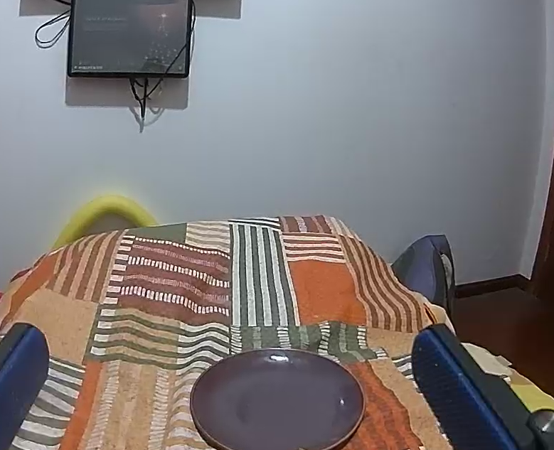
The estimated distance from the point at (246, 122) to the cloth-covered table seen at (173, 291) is 1.0 m.
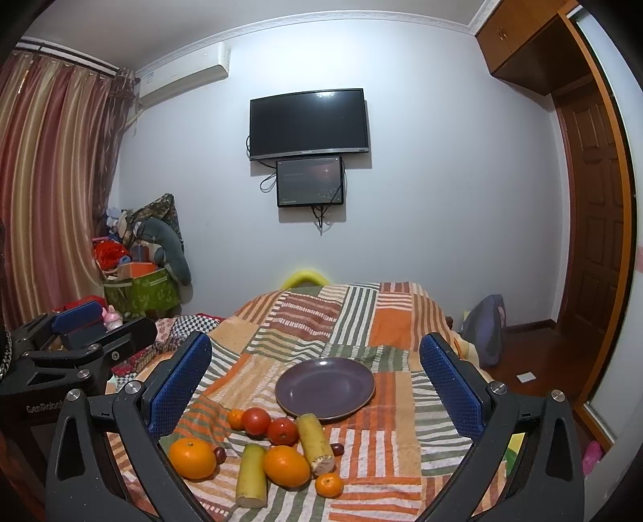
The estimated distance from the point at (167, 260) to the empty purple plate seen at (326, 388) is 1.5 m.
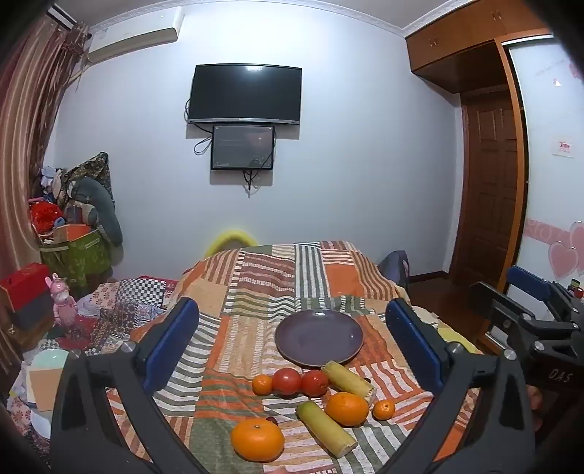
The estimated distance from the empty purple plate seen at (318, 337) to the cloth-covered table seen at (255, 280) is 0.3 m.
